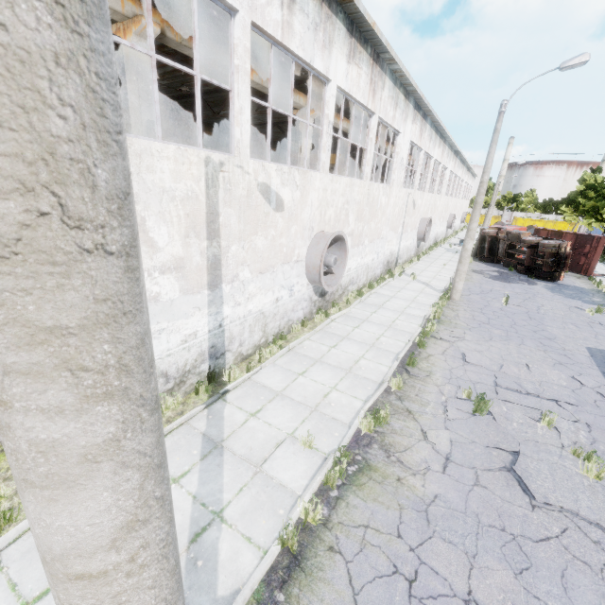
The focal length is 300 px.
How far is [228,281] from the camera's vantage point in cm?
751

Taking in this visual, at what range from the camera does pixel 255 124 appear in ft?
86.2

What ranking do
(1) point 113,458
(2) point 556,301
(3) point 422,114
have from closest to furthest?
(1) point 113,458 → (2) point 556,301 → (3) point 422,114

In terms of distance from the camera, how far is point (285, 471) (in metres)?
5.42

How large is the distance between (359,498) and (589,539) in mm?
3540

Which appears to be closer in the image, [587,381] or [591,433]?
[591,433]

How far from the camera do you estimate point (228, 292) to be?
7605 millimetres

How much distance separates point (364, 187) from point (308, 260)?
5.37 m

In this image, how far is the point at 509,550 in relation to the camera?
4.46 m

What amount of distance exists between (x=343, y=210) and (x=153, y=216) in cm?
827

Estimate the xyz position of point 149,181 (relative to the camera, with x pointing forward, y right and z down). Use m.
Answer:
(5.27, -2.66, -2.10)

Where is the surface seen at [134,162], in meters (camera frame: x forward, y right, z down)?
(4.98, -2.76, -2.31)

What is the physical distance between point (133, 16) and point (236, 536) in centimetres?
1072

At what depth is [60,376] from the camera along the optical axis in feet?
2.31

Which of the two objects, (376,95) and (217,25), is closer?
(217,25)

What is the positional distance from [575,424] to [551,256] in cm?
1874

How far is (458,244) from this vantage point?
36406 millimetres

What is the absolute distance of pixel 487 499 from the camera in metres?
5.21

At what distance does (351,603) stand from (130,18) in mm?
11657

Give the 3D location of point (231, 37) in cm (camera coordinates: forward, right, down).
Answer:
(615, -145, -539)

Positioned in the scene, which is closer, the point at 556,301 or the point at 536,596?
the point at 536,596

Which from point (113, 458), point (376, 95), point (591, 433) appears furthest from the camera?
point (376, 95)

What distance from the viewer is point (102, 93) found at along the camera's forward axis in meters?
0.64
